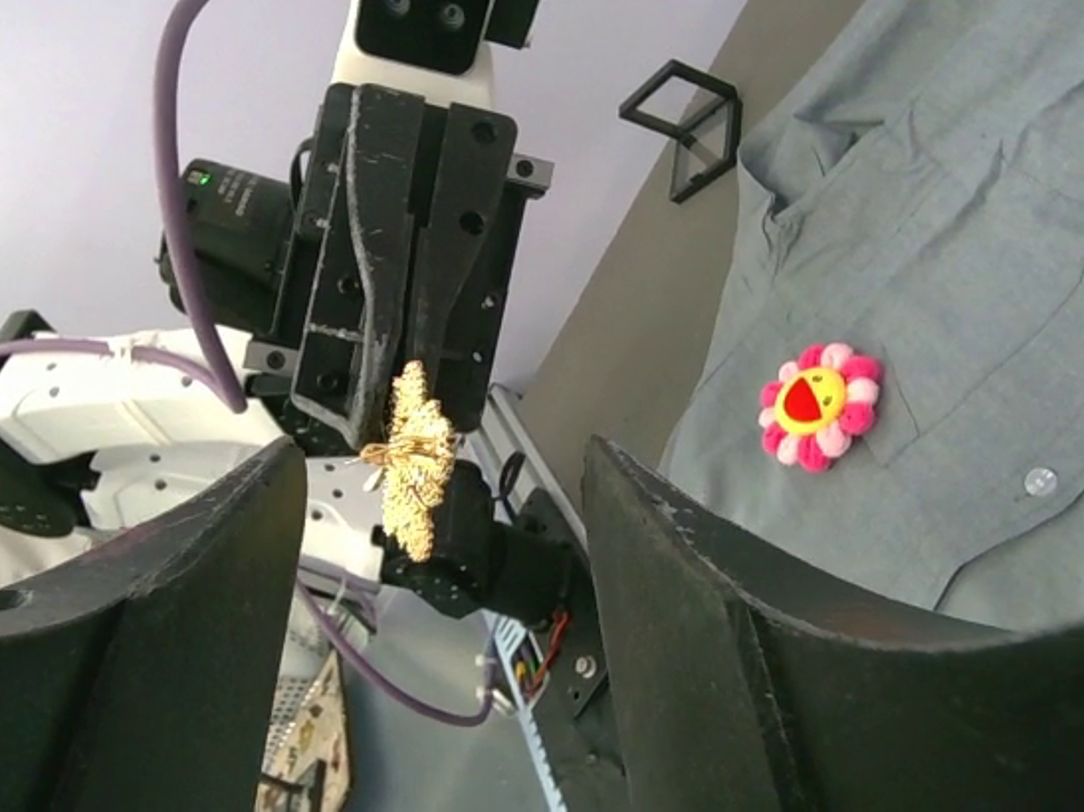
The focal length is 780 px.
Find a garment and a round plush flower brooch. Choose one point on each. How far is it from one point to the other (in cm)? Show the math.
Garment: pixel (920, 216), depth ≈ 40.9 cm
Round plush flower brooch: pixel (817, 406), depth ≈ 40.3 cm
Gap across the image ≈ 11.6 cm
Depth gap = 40.9 - 40.3 = 0.6 cm
Straight-line distance = √(gap across the image² + depth gap²) = √(11.6² + 0.6²) = 11.6 cm
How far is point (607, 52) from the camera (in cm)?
74.3
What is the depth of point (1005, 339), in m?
0.34
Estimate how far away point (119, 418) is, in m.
0.42
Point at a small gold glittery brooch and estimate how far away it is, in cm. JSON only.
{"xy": [417, 456], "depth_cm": 15.1}
